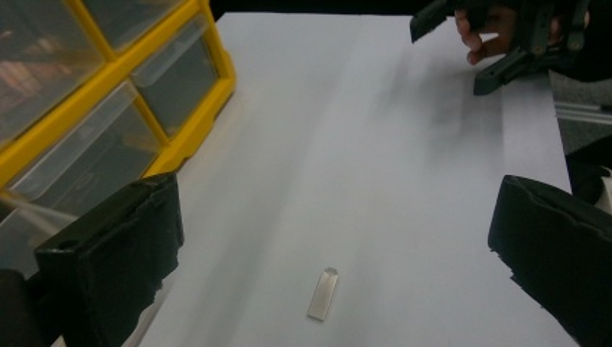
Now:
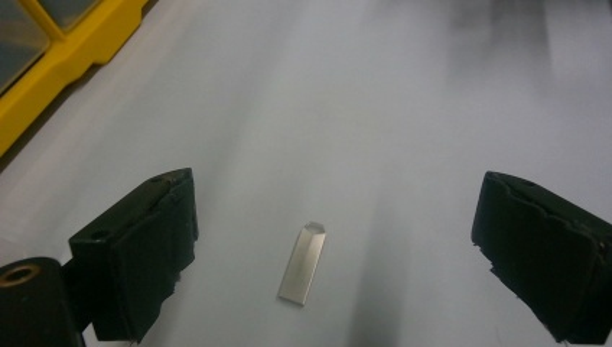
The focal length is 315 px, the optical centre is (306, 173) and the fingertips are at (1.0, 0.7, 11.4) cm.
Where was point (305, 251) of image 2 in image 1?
[325, 286]
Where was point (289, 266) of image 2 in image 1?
[314, 295]
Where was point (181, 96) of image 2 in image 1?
[241, 179]
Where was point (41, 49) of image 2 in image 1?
[156, 153]
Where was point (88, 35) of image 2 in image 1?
[183, 140]
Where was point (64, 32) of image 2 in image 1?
[170, 140]
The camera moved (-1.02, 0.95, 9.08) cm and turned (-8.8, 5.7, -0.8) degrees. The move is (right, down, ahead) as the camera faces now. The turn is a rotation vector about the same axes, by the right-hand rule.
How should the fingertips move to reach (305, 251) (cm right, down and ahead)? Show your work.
Match in image 1: (325, 286)
Lens distortion: small
Without the rotation = (325, 286) rotated by (8.8, -5.7, 0.8) degrees = (292, 234)
Parallax in y = 234 - 251 = -17 px
Pixels from centre = 234 - 173 = 61 px
Depth = (focal length * move down - pixels from centre * move ahead) / parallax = (315 * 0.95 - 61 * 9.08) / (-17) = (299.25 - 553.88) / (-17) = -254.63 / (-17) = 15.0 cm
Right of the camera = (x - centre x) * depth / focal length = (305 - 306) * 15.0 / 315 = 0.0 cm
Down from the camera = (y - centre y) * depth / focal length = (251 - 173) * 15.0 / 315 = 3.7 cm
From the fingertips = (right, down, depth) - fingertips = (0.0, 3.7, 15.0) - (1.0, 0.7, 11.4) = (-1.0, 3.0, 3.6) cm
Is that point where the fingertips would close? no
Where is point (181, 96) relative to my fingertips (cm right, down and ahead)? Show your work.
Match in image 1: (241, 179)
Lens distortion: small
Without the rotation = (241, 179) rotated by (8.8, -5.7, 0.8) degrees = (207, 129)
Parallax in y = 129 - 96 = 33 px
Pixels from centre = 129 - 173 = -44 px
Depth = (focal length * move down - pixels from centre * move ahead) / parallax = (315 * 0.95 - (-44) * 9.08) / 33 = (299.25 - (-399.52)) / 33 = 698.77 / 33 = 21.2 cm
Right of the camera = (x - centre x) * depth / focal length = (181 - 306) * 21.2 / 315 = -8.4 cm
Down from the camera = (y - centre y) * depth / focal length = (96 - 173) * 21.2 / 315 = -5.2 cm
From the fingertips = (right, down, depth) - fingertips = (-8.4, -5.2, 21.2) - (1.0, 0.7, 11.4) = (-9.4, -5.9, 9.8) cm
Is that point where the fingertips would close? no
